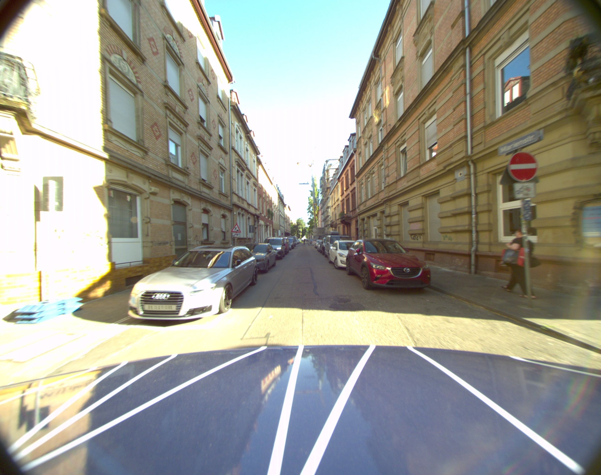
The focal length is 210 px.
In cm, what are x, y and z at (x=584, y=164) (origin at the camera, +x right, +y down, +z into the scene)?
(626, -168, 467)

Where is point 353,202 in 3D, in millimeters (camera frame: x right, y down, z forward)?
(6356, -4593, 25785)

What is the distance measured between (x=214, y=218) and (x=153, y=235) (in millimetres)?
5704

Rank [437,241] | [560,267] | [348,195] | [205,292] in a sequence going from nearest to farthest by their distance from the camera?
[205,292], [560,267], [437,241], [348,195]

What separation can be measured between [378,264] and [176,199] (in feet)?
29.5

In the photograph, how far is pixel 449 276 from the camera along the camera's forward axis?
778 cm

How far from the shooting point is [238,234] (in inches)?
727

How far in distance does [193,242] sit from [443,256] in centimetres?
1195

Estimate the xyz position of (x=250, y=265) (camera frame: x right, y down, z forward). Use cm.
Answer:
(-173, 87, 721)

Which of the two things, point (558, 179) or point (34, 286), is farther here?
point (558, 179)

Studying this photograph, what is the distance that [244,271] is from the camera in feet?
20.7

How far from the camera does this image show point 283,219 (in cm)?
6023

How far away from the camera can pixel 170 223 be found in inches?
360

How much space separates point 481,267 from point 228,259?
27.6ft

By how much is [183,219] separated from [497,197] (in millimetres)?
12782

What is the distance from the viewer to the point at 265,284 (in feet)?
27.1

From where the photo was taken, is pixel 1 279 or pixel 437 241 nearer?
pixel 1 279

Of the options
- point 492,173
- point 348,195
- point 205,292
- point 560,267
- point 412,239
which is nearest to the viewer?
point 205,292

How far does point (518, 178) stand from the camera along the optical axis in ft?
13.4

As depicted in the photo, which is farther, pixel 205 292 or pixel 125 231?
pixel 125 231

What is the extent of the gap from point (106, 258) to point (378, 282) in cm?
770

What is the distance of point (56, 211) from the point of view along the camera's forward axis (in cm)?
438

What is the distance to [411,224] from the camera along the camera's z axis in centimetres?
1202
